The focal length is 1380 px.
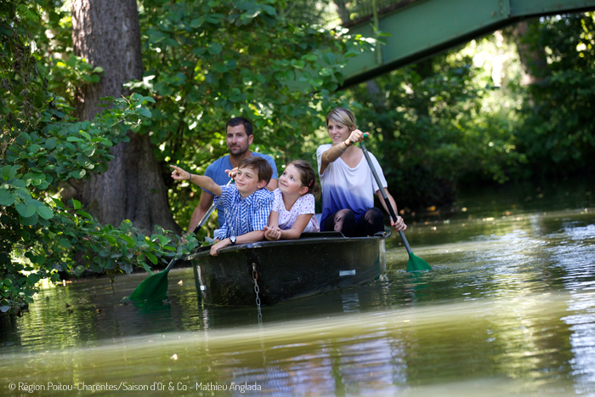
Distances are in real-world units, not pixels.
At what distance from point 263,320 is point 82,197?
10270 millimetres

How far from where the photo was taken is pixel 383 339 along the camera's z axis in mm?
6836

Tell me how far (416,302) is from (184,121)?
399 inches

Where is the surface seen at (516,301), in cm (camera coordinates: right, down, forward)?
(131, 62, 828)

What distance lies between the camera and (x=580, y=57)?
45062 mm

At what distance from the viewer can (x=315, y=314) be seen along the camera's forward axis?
8.87 metres

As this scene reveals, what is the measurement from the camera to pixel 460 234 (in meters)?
19.4

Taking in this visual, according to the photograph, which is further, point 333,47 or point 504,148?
point 504,148

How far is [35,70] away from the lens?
36.6 ft

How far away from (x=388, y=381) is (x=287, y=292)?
459 cm

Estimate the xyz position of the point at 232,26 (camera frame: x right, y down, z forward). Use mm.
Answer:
(-870, -2297, 18469)

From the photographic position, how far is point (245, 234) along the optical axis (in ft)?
33.1

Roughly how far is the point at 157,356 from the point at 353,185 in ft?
18.1

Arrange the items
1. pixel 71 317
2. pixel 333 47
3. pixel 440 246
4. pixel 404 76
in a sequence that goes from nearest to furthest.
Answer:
1. pixel 71 317
2. pixel 440 246
3. pixel 333 47
4. pixel 404 76

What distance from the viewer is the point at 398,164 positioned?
3559cm

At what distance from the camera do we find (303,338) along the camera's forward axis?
7.29 metres

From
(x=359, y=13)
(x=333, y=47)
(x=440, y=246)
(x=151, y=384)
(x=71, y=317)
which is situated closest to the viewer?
(x=151, y=384)

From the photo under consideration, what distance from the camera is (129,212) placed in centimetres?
1789

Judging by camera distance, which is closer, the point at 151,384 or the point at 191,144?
the point at 151,384

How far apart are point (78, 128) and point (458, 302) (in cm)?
332

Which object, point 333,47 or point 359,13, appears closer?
point 333,47

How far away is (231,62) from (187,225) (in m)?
4.92

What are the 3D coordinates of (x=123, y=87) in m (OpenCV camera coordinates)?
(-2.21, -1.40, 17.52)
